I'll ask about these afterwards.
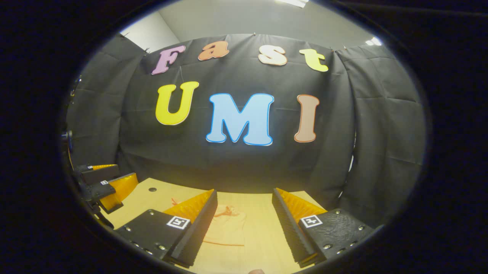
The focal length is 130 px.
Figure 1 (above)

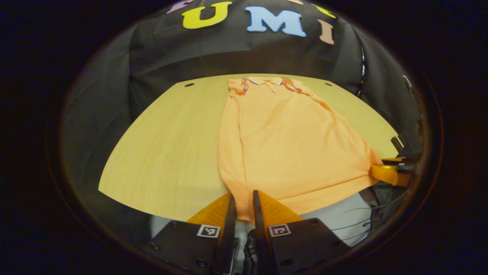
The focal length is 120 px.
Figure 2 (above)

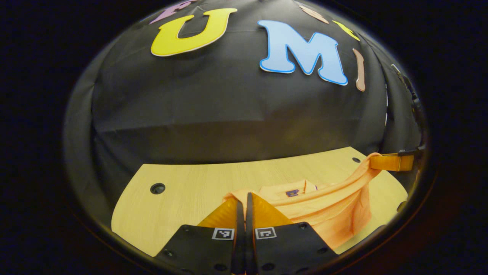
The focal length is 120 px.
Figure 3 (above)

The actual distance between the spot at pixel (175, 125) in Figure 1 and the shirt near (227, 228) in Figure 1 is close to 0.652 meters.
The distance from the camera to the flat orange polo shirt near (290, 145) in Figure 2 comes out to 0.212 meters.
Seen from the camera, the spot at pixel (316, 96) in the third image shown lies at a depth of 0.383 meters.
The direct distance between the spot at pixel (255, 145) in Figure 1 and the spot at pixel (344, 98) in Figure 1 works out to 0.727 meters.
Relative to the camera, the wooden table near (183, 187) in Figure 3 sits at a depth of 0.316 meters.
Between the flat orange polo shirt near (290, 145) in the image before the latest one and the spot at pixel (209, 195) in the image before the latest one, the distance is 0.167 meters.
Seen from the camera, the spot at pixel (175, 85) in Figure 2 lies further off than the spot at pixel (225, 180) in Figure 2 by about 0.461 meters.
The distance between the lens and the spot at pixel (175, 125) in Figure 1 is 0.628 meters.
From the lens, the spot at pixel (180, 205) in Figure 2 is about 0.138 meters away.
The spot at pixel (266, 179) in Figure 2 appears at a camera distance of 0.166 meters.
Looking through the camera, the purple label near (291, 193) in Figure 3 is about 0.296 meters away.
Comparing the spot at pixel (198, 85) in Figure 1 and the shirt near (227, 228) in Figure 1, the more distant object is the spot at pixel (198, 85) in Figure 1.
